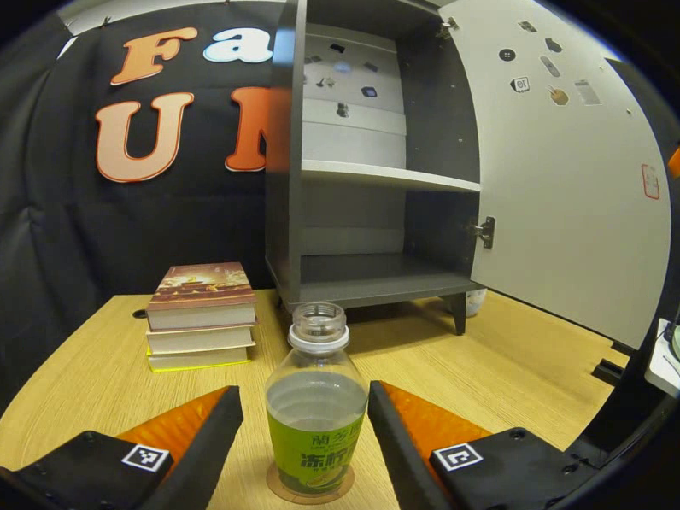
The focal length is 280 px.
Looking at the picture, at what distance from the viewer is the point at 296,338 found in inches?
5.24

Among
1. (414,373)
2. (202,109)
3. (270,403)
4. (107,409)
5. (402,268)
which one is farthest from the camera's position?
(202,109)

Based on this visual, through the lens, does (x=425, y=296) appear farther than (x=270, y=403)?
Yes

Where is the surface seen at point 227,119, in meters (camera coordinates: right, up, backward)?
(-0.309, 0.455, -0.654)

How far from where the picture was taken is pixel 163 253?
67.3 centimetres

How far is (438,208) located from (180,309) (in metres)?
0.540

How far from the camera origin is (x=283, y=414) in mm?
118

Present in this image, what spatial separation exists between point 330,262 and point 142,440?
1.665 ft

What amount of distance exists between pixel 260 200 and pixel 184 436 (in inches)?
28.44

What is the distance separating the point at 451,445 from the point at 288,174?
35.4 cm

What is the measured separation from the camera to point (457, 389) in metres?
0.338

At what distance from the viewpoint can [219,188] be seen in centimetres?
68.8

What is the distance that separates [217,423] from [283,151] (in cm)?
38.7

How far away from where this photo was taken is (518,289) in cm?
37.6

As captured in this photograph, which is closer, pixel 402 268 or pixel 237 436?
pixel 237 436

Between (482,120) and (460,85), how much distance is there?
12.7 cm

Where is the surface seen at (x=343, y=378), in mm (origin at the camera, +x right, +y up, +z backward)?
(4, -72, -128)

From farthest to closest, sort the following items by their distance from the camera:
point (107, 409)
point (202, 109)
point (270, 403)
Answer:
point (202, 109)
point (107, 409)
point (270, 403)

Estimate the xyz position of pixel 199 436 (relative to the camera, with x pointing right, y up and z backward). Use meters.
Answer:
(-0.054, -0.084, -0.076)

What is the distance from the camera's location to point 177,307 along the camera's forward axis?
325mm

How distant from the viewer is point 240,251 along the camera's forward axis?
73.4 cm

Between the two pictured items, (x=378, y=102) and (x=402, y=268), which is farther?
(x=378, y=102)

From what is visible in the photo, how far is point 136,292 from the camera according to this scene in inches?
26.44
